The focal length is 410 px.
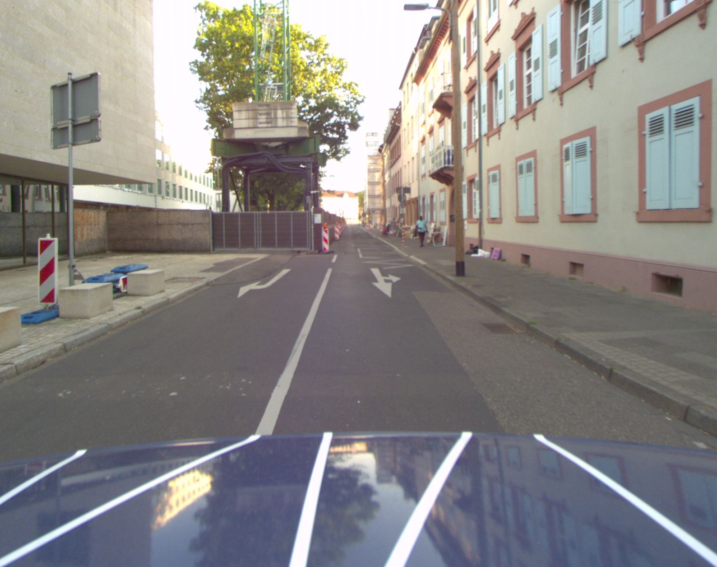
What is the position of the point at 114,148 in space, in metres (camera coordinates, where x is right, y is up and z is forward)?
(-8.05, 4.39, 12.49)

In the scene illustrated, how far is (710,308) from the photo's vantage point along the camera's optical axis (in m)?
6.17

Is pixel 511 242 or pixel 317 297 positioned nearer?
pixel 317 297

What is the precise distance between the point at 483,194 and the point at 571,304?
8.84 m

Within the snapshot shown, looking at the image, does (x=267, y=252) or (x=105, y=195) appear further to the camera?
(x=105, y=195)

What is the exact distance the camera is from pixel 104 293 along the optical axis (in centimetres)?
668

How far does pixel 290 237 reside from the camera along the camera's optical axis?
63.4 feet

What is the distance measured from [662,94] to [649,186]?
58.3 inches

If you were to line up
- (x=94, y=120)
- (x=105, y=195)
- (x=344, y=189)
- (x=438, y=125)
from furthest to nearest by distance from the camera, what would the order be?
(x=344, y=189) > (x=105, y=195) > (x=438, y=125) > (x=94, y=120)

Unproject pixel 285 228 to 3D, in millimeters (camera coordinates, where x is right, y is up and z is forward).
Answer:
(-3544, 2632, 19229)

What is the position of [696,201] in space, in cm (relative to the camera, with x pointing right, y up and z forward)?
(490, 123, 627)

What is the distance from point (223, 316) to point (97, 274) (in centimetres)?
762

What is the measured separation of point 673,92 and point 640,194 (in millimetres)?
1711

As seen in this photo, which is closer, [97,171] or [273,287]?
[273,287]

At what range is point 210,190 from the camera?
71.2 m

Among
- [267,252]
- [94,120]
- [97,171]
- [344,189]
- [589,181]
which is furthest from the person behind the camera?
[344,189]

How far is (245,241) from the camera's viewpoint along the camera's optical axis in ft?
63.1

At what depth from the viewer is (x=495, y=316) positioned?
23.8 ft

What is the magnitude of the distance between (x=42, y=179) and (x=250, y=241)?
28.7 ft

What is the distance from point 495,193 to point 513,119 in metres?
2.71

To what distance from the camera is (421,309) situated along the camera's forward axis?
26.5ft

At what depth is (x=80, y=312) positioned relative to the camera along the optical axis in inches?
243

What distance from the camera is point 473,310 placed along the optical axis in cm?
804
